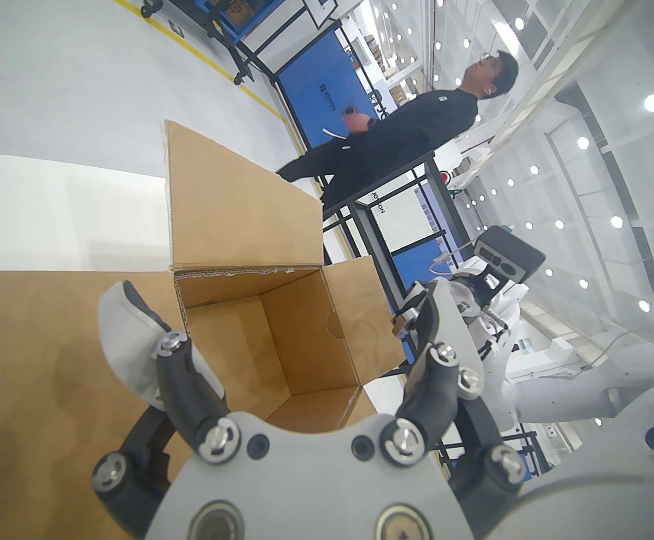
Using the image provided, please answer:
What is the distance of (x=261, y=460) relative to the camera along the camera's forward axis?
5.3cm

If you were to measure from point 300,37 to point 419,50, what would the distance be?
267.6 cm

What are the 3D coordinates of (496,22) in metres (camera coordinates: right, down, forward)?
(2.584, -3.544, 3.031)

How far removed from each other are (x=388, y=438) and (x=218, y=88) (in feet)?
8.63

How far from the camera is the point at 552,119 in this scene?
3528mm

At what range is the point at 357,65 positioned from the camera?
295.4 centimetres

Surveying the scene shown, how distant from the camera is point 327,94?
3.15 m

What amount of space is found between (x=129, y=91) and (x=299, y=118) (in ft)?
8.56

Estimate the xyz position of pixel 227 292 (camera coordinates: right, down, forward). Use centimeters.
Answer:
(-12.8, 2.8, 36.5)

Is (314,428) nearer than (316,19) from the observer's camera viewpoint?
Yes

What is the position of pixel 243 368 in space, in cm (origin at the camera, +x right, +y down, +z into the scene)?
(-11.8, 16.1, 41.5)

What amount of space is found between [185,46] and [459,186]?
5.55 metres

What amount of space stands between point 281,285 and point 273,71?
4.10 m

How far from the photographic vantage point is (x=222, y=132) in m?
1.79

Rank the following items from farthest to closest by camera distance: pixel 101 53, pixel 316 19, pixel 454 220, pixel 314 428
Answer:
pixel 316 19 > pixel 101 53 > pixel 454 220 > pixel 314 428

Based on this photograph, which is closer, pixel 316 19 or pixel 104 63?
pixel 104 63

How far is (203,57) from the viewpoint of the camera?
6.452ft

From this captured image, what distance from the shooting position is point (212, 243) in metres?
0.23

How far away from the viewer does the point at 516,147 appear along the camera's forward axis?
4.34m

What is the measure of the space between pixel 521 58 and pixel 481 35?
710mm

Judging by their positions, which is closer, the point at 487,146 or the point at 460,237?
the point at 460,237

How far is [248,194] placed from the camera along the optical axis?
27.4 cm

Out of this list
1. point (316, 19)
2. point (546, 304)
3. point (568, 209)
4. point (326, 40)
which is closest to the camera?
point (316, 19)
